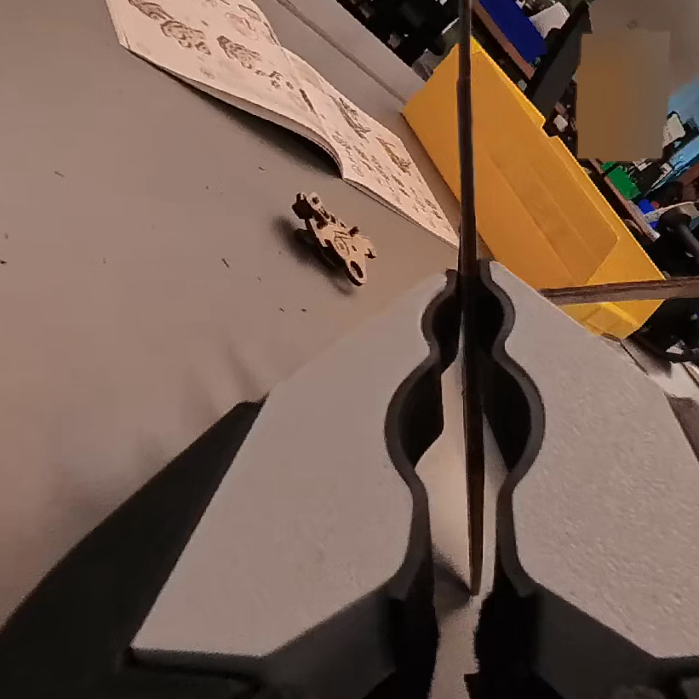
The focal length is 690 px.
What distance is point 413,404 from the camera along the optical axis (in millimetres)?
99

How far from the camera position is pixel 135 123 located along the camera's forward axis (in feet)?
0.974

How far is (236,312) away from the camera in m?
0.263

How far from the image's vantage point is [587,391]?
0.302 feet

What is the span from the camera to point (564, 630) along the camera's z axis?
0.216 feet
